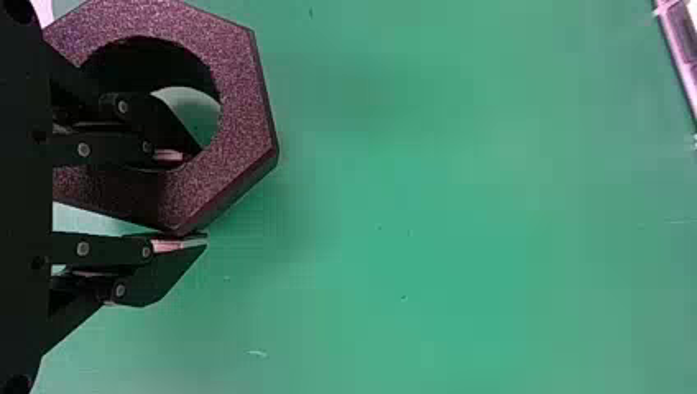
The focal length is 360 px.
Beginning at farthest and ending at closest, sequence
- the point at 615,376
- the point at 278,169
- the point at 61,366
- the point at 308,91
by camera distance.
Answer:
1. the point at 615,376
2. the point at 308,91
3. the point at 278,169
4. the point at 61,366

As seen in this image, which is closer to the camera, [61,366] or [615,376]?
[61,366]

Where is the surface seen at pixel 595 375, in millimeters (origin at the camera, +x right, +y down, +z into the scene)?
(184, 131, 262)

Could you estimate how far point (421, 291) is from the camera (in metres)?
0.232

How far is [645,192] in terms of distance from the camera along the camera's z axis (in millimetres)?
333

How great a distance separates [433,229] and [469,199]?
0.041 m

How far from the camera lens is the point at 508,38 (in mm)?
324

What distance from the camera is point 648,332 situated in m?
0.291

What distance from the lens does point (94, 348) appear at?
0.561 feet

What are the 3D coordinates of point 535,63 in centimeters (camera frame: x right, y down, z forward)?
(17.2, -12.8, 32.8)

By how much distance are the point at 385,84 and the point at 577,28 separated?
0.247 meters

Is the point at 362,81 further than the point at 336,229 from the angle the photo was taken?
Yes

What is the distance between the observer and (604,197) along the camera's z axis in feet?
1.027

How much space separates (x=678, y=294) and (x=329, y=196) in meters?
0.329

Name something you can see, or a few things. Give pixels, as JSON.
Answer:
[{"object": "nut", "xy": [247, 105]}]

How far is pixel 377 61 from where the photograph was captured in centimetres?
26.9

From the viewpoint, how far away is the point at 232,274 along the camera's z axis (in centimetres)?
19.8

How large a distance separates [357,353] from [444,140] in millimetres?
164
